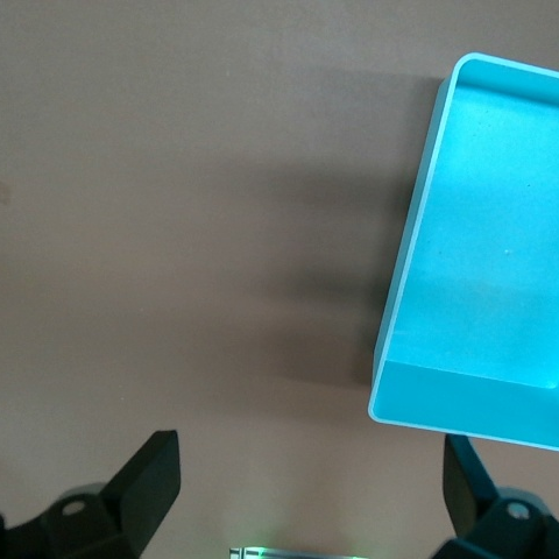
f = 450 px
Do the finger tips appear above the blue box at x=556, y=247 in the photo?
No.
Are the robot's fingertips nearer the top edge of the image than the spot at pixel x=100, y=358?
No.
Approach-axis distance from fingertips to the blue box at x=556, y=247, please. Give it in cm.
30.8 cm forward.
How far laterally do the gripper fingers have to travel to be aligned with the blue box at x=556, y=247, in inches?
9.1 in to the right, more or less.
